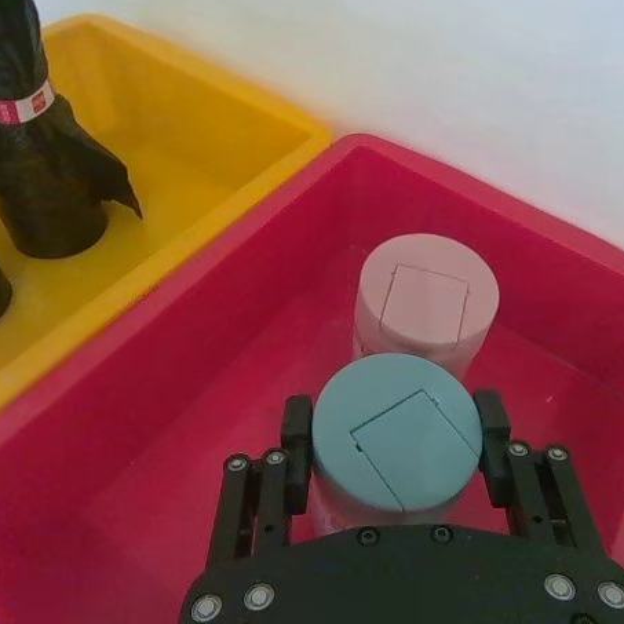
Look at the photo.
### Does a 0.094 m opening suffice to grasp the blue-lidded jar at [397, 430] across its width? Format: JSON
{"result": true}

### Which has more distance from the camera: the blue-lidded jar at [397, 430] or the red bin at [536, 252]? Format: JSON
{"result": "red bin"}

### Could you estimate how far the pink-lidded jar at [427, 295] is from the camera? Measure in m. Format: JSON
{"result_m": 0.186}

